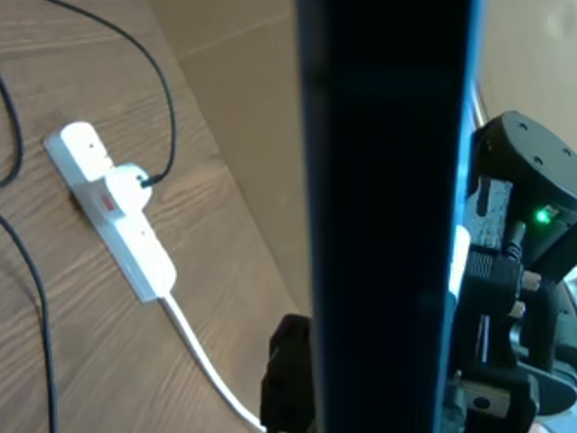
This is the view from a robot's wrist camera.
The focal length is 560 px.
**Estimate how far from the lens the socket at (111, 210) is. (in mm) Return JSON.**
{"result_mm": 616}

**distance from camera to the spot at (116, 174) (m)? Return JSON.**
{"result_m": 0.620}

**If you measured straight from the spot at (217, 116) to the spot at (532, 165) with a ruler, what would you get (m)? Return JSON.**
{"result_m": 0.830}

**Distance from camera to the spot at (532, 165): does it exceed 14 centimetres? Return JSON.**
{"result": true}

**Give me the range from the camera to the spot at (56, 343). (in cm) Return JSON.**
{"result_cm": 54.0}

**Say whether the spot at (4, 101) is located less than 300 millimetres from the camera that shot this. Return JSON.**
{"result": false}

